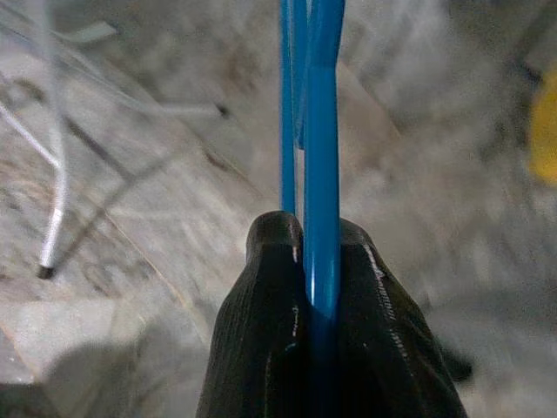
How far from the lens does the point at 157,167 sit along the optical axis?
0.89 m

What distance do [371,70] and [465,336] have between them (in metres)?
0.75

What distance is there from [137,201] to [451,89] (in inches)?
36.38

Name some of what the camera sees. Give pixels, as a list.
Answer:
- blue hanger (320, 173)

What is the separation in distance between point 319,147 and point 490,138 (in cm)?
107.1

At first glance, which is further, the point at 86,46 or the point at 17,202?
the point at 86,46

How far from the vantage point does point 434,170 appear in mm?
920

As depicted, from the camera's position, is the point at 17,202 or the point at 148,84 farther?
the point at 148,84

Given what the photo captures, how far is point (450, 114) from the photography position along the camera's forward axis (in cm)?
99.2

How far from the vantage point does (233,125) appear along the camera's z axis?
3.086ft

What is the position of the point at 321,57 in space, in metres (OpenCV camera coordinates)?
(0.008, -0.031, 0.073)

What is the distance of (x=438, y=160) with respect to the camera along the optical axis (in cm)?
93.2

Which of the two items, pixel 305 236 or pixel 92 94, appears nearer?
pixel 305 236

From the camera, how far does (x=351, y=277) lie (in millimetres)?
65

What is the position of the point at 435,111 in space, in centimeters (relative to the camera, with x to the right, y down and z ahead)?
(43.4, -26.8, 99.3)

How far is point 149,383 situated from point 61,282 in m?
0.29

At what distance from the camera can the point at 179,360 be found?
2.364 ft

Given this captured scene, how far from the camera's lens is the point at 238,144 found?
919 mm
